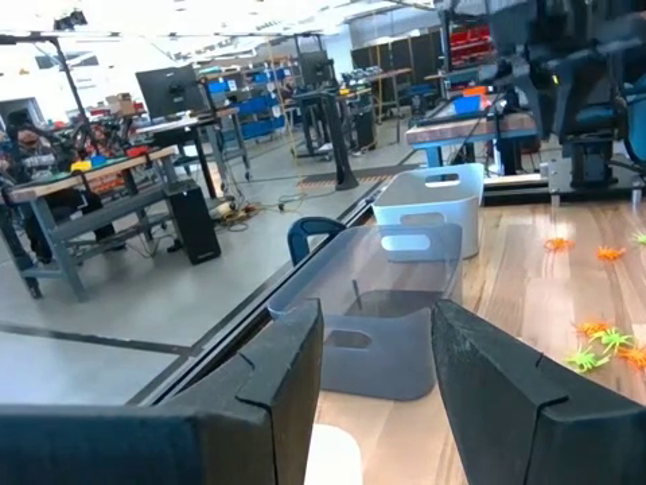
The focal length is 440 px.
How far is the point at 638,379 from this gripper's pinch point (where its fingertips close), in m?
0.31

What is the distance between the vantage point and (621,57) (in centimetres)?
43.2

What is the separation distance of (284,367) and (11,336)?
352.6 centimetres

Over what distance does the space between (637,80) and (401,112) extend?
5.14 metres

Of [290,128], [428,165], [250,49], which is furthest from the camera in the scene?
[290,128]

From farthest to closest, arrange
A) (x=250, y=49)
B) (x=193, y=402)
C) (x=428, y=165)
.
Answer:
(x=250, y=49) → (x=428, y=165) → (x=193, y=402)

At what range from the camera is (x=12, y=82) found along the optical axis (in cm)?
362.2

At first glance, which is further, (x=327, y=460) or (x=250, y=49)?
(x=250, y=49)

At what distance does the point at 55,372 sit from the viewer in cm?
231.8

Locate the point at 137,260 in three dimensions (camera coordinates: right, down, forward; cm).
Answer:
(-159.1, 15.7, 382.3)

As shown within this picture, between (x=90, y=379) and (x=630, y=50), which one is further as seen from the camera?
(x=90, y=379)

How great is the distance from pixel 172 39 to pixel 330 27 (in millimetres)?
1735

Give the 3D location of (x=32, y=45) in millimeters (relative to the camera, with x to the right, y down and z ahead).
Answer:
(-2268, -1545, 3498)

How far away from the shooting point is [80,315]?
2974mm

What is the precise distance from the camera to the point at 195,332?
2.42 metres

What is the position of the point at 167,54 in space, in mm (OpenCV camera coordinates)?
(-1638, -1985, 4677)

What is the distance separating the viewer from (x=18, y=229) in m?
3.40

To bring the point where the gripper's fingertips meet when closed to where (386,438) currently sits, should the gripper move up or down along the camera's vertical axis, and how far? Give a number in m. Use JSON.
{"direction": "down", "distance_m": 0.122}

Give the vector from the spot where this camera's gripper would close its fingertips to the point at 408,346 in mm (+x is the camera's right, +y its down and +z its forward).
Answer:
(48, 57, 210)

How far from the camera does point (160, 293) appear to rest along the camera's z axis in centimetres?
306.7

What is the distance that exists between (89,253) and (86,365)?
4.341 ft

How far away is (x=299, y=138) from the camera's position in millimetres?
5759

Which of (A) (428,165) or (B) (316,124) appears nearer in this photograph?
(A) (428,165)

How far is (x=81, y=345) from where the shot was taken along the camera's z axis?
2.56 m

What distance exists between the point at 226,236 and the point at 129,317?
4.455 ft

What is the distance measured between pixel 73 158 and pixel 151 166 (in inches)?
21.93

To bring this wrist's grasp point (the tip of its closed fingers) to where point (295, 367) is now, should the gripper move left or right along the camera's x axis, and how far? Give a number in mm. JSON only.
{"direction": "left", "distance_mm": 19}
